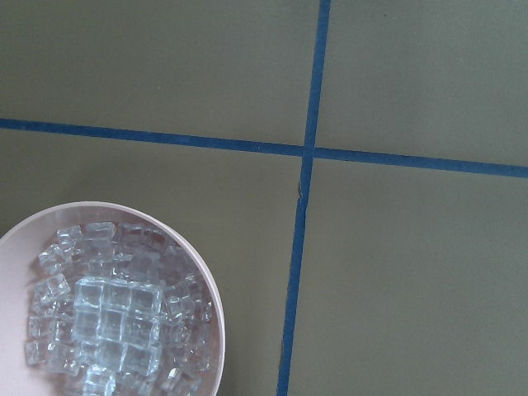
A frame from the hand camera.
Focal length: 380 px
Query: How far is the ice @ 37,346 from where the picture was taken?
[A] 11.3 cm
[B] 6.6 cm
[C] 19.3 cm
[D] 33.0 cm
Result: D
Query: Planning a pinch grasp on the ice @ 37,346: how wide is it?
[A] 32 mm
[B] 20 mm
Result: B
